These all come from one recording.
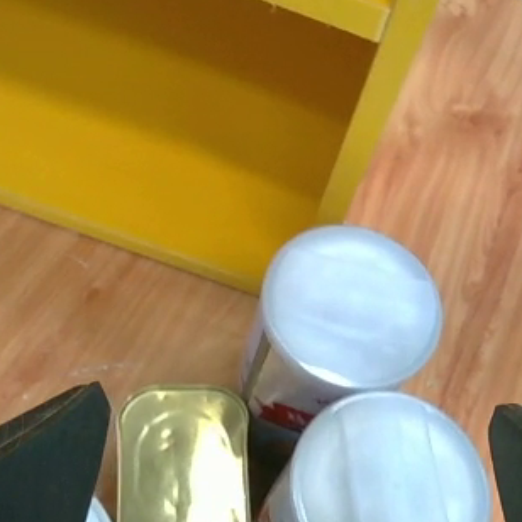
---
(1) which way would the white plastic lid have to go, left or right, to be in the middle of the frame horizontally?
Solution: Left
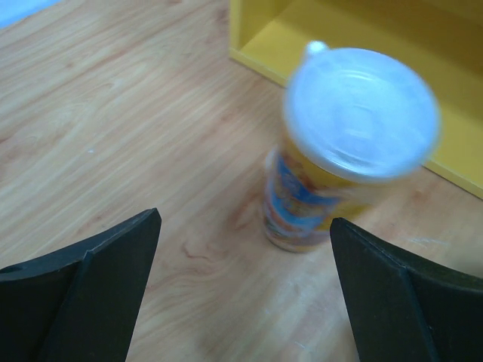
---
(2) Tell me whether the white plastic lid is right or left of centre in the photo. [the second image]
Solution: Right
